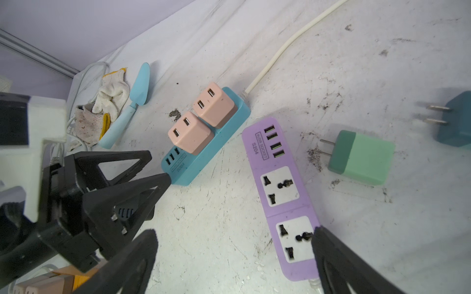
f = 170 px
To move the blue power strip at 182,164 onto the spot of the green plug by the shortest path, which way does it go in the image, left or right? right
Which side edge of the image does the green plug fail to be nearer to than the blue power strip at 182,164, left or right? left
